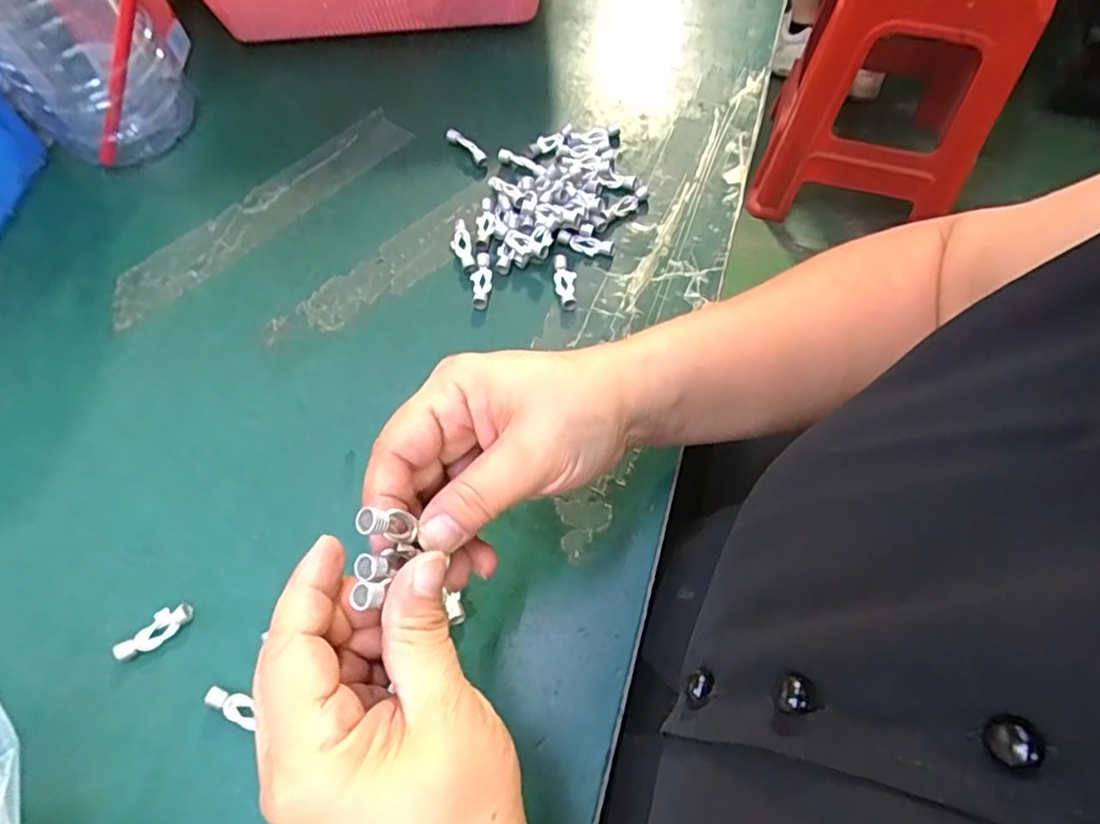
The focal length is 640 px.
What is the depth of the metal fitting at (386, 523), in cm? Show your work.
Edge pixels: (355, 516), (418, 531)
Actual size ≈ 2.2 cm
Size in pixels = √((418 − 355)² + (531 − 516)²) = 65 px
Depth = focal length × actual size / size in pixels = 640 × 2.2 / 65 = 21.7 cm
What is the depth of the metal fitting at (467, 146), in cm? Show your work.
Edge pixels: (447, 130), (486, 163)
Actual size ≈ 3.6 cm
Size in pixels = √((486 − 447)² + (163 − 130)²) = 51 px
Depth = focal length × actual size / size in pixels = 640 × 3.6 / 51 = 45.2 cm
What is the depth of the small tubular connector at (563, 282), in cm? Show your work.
Edge pixels: (565, 256), (564, 310)
Actual size ≈ 3.3 cm
Size in pixels = √((565 − 564)² + (310 − 256)²) = 54 px
Depth = focal length × actual size / size in pixels = 640 × 3.3 / 54 = 39.1 cm
